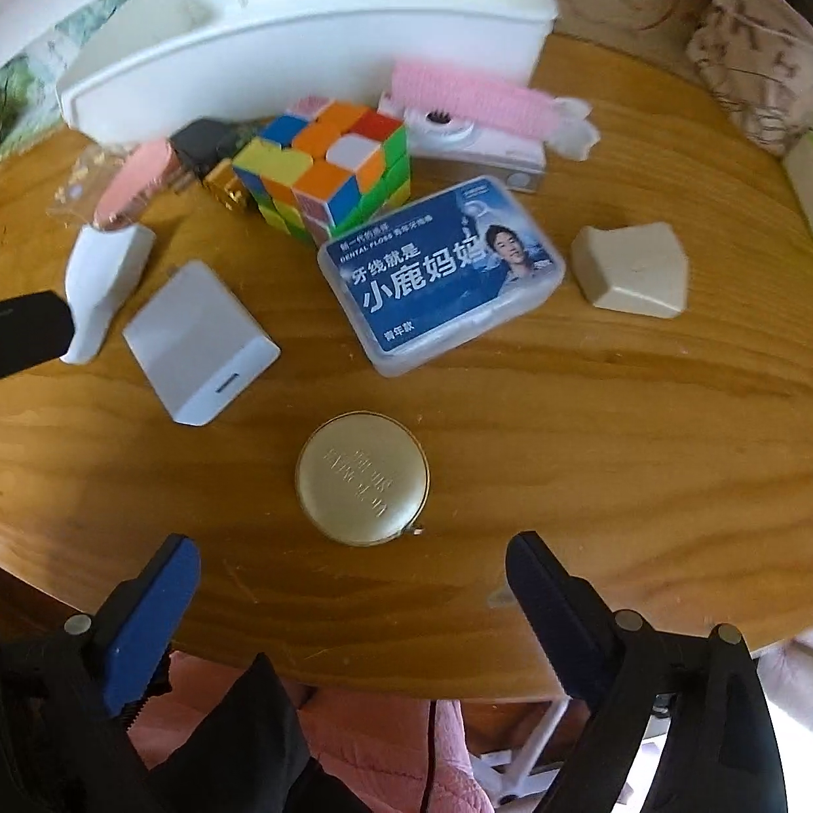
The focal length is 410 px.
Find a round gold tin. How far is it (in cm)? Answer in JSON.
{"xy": [362, 476], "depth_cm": 16.1}
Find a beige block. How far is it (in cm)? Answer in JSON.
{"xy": [634, 270], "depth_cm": 14.3}
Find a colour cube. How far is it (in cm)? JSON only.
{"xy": [333, 165], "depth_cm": 13.4}
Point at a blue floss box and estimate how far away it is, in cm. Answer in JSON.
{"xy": [441, 273], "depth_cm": 14.5}
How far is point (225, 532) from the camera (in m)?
0.182
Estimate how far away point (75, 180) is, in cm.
19.5
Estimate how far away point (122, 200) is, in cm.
19.9
